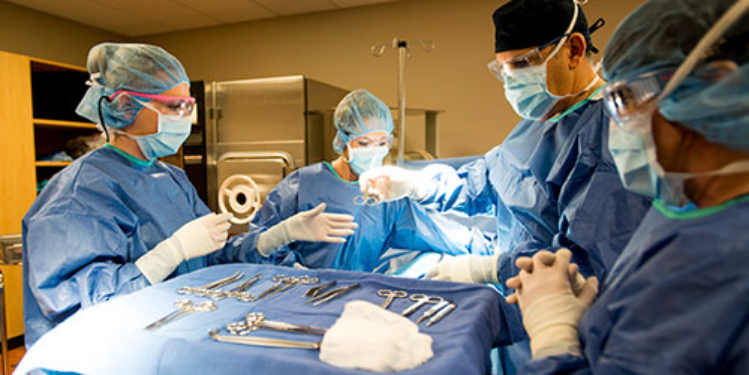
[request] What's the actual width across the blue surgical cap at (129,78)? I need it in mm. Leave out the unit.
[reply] 204
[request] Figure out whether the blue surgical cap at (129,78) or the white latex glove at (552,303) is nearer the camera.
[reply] white latex glove
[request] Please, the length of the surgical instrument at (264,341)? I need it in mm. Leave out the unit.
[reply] 199
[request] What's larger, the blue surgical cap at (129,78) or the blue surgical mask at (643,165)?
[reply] blue surgical cap
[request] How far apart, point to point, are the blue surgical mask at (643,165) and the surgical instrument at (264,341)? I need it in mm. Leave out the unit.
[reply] 711
